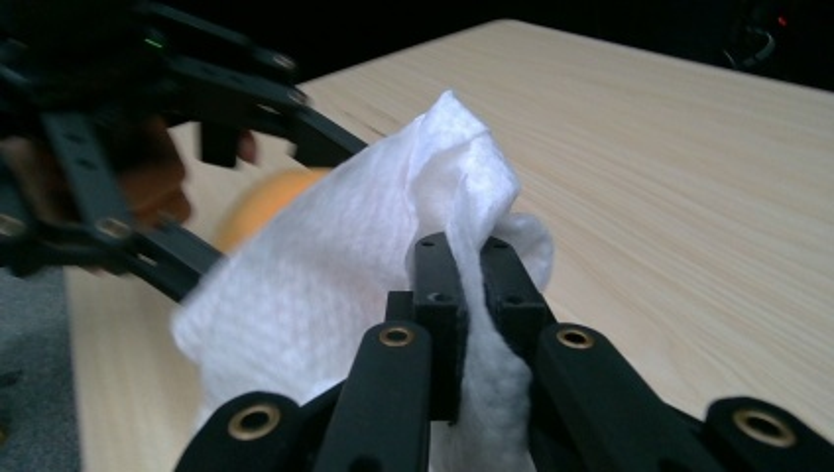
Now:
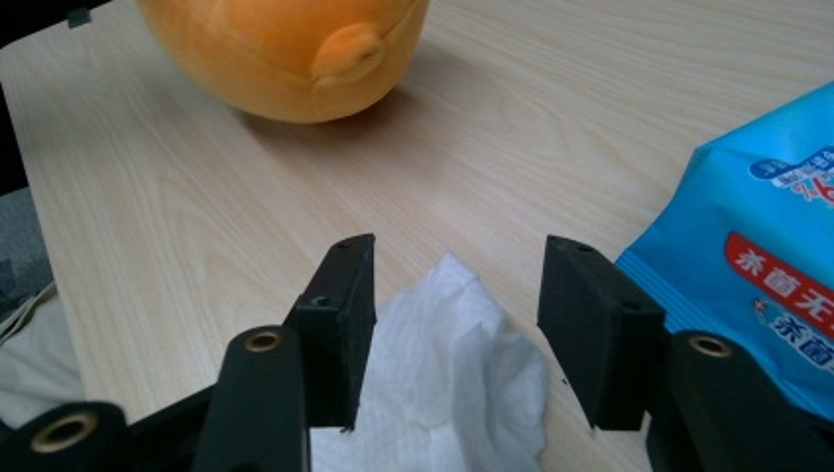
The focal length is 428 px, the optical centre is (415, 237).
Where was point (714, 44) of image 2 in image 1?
out of view
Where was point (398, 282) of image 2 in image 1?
out of view
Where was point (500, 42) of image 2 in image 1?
[643, 254]
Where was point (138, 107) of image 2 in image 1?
hidden
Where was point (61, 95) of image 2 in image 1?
hidden
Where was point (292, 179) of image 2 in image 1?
hidden
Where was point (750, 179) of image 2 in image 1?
out of view
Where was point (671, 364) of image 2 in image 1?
on the gripper
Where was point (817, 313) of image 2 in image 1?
out of view
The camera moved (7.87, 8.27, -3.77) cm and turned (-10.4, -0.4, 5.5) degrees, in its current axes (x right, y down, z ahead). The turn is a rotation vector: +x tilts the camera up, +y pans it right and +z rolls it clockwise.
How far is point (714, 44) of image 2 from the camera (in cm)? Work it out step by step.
Match in image 1: out of view, so can't triangulate
Depth by eye: about 24.7 cm
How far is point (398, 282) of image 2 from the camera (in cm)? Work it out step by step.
Match in image 1: out of view, so can't triangulate
Depth by eye: about 18.4 cm
